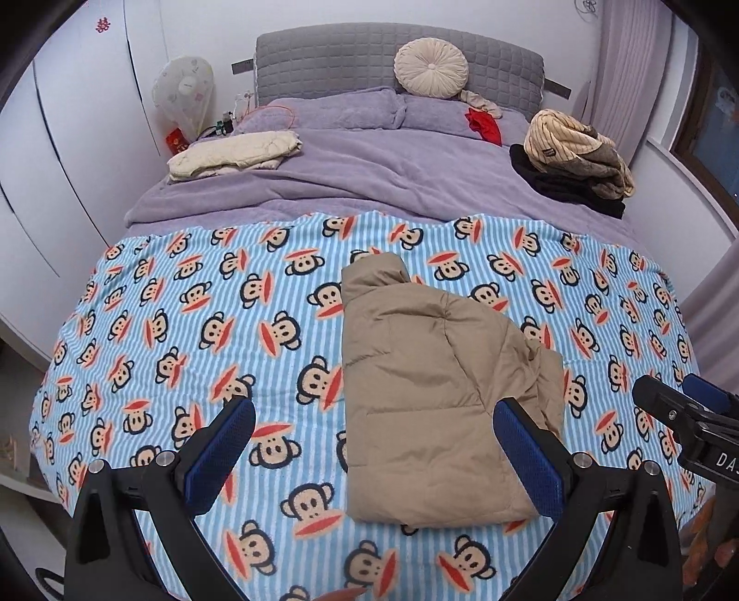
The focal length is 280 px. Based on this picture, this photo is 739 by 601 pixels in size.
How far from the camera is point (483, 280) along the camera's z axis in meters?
0.535

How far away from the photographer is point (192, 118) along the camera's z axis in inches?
51.42

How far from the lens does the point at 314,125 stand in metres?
1.055

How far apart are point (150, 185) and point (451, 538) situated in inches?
91.97

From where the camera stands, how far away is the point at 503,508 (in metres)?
0.230

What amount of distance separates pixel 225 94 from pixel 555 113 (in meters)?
1.989

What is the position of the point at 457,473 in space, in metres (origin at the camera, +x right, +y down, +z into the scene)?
(0.086, 0.161, 0.250)

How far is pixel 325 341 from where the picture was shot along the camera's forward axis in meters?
0.464

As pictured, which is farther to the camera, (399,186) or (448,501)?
(399,186)

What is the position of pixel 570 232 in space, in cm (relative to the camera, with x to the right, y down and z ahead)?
(53.8, -22.6, 61.5)

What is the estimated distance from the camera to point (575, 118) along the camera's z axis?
4.165ft

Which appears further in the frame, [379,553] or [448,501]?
[379,553]

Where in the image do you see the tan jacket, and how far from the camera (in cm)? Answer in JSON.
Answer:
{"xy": [439, 393], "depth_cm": 30.2}

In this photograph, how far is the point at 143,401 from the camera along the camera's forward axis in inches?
14.96

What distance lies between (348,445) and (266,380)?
0.595ft

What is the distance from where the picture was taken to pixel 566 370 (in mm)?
421

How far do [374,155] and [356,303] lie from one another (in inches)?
24.54

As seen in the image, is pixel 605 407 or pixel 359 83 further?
pixel 359 83
